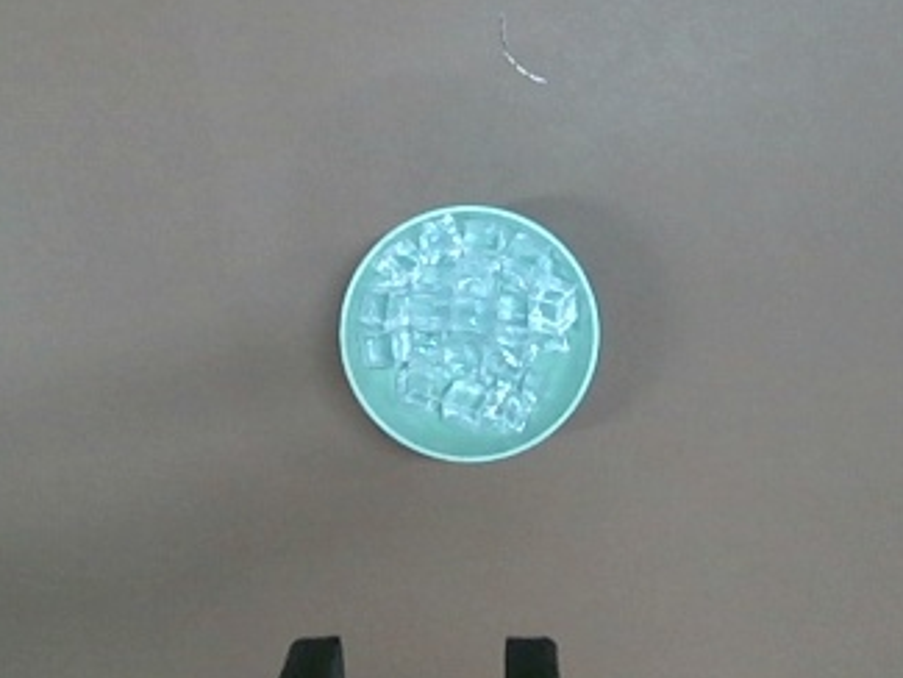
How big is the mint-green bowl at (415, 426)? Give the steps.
True span: about 13.5 cm
Opposite edges: (340, 334), (598, 334)
Apparent span = 598 - 340 = 258 px
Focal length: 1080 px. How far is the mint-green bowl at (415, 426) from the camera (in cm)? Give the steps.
Depth = focal length * true span / apparent span = 1080 * 13.5 / 258 = 56.5 cm
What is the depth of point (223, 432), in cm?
61.7
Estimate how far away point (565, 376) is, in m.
0.57
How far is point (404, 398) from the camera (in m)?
0.58
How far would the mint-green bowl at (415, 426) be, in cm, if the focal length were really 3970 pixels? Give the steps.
Depth = focal length * true span / apparent span = 3970 * 13.5 / 258 = 207.7 cm
